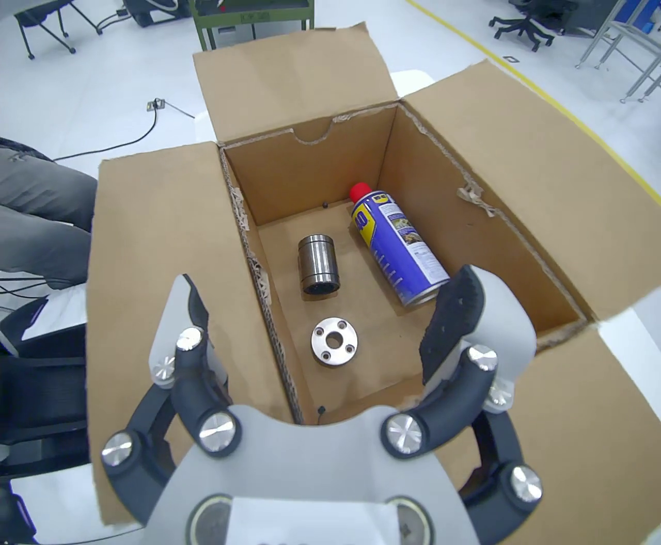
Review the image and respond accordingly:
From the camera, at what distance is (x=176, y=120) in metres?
1.45

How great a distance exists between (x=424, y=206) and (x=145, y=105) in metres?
2.00

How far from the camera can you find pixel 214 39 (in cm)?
145.5

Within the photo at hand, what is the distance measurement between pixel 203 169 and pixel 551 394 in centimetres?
34.0

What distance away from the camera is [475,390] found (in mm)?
62

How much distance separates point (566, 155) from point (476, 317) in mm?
273

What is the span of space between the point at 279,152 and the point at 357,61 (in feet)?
0.51

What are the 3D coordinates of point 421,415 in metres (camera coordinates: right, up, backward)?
(0.026, -0.037, -0.061)

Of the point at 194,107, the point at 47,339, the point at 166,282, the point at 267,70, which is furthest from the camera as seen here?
the point at 194,107

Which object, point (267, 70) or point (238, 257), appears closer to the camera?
point (238, 257)

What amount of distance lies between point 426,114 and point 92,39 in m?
3.46

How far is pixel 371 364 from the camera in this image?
1.013ft

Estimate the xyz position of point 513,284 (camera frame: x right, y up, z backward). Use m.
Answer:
(0.187, -0.015, -0.223)

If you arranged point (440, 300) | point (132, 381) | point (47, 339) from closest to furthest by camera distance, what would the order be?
point (440, 300) < point (132, 381) < point (47, 339)

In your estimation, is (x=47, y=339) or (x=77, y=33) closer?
(x=47, y=339)

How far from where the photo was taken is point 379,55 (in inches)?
11.83

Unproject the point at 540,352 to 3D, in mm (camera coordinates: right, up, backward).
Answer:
(161, -60, -164)

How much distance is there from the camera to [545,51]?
7.047 feet

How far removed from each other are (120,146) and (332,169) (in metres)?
1.60

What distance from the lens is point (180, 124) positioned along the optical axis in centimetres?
143.0

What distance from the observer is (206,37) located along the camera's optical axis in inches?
55.39

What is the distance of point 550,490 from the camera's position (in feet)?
0.41

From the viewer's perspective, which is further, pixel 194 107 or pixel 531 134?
pixel 194 107
